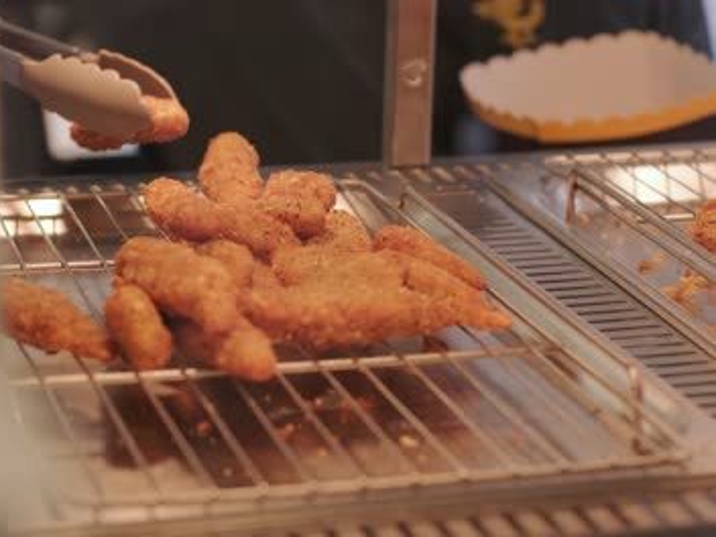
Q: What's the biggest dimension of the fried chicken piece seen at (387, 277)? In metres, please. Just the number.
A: 0.13
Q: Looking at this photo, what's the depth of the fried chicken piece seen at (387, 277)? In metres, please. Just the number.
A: 1.50
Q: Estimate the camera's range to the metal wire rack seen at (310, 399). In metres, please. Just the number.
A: 1.45
